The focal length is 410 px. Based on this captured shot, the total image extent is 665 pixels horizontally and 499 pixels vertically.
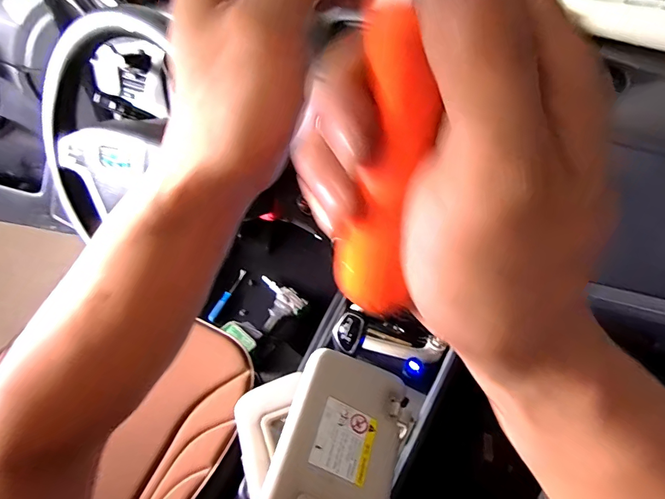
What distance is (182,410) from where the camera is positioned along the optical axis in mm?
676

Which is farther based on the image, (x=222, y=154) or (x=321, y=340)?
(x=321, y=340)

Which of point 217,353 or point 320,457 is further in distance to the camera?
point 217,353

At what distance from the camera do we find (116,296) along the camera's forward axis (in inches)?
8.71

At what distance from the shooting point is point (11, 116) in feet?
3.428

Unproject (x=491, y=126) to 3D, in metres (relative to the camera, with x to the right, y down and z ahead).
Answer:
(0.037, -0.029, 0.095)

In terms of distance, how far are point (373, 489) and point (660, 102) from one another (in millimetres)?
585

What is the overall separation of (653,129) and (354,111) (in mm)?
528

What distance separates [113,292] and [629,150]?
0.574 m

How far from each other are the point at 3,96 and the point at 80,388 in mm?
1090

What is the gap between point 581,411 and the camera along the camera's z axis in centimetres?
13.5

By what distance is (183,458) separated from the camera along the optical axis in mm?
621

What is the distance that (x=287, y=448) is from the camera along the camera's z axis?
510 mm

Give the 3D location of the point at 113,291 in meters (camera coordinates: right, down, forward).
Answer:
(-0.118, 0.023, 0.219)

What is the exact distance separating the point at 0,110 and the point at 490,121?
130.1cm

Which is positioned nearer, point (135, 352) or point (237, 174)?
point (237, 174)

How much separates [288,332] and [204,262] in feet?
3.176

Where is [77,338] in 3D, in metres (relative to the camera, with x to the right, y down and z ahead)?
(-0.147, 0.051, 0.234)

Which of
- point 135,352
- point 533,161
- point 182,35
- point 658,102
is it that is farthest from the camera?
point 658,102

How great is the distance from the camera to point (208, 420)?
2.144 feet

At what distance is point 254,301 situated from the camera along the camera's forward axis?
1.208 meters

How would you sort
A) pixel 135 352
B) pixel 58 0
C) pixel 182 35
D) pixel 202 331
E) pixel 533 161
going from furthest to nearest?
pixel 58 0 → pixel 202 331 → pixel 135 352 → pixel 182 35 → pixel 533 161

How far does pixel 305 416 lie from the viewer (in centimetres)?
54.0
